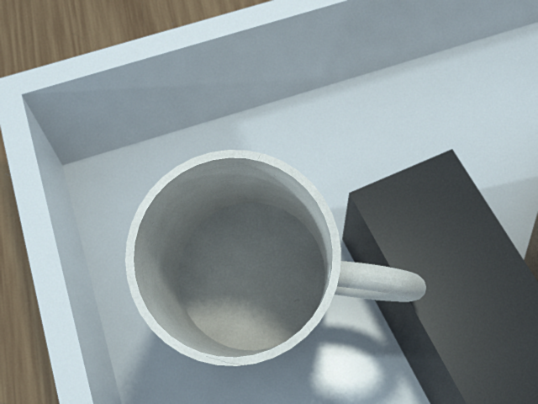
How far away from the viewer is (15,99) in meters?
0.36

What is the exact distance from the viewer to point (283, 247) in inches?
14.49

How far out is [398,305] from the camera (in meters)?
0.35

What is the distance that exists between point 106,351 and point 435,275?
6.45 inches

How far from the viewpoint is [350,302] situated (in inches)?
15.37

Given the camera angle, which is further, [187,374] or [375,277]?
[187,374]

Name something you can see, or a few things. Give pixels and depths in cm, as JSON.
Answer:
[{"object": "mug", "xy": [243, 259], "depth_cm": 36.8}]

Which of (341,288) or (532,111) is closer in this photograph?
(341,288)

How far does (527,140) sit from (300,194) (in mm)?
190

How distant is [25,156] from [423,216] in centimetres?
18.5

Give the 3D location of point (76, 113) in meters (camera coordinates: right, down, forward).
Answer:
(-0.099, -0.046, 0.392)

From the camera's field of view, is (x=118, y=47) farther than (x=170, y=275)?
Yes

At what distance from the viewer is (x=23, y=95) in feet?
1.20

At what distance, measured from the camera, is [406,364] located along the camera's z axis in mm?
376

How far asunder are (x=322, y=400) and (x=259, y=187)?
0.11 metres

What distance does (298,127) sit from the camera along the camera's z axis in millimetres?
436

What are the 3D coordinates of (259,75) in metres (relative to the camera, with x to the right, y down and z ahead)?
(-0.005, -0.069, 0.416)

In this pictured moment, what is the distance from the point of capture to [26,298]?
15.73 inches
